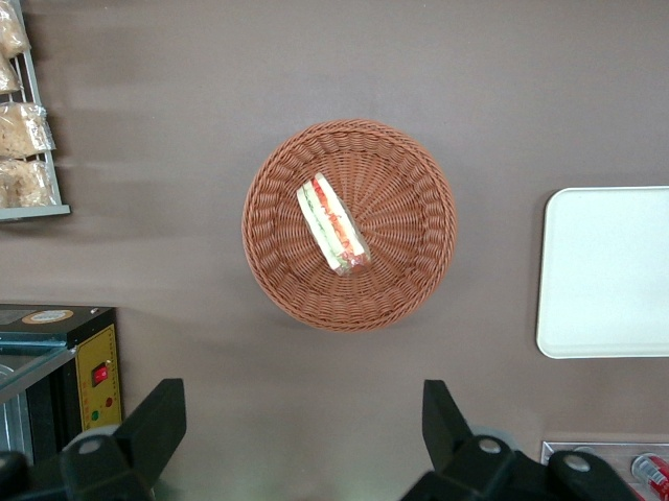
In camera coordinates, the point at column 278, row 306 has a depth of 574 mm.
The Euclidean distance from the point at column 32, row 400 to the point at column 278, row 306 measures 333 mm.
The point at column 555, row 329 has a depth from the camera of 632 mm.
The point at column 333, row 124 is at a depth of 529 mm.
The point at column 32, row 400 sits 517 mm from the camera.
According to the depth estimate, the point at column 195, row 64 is 572 mm from the camera.
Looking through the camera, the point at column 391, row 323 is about 578 mm away.
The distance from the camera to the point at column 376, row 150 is 567 mm.
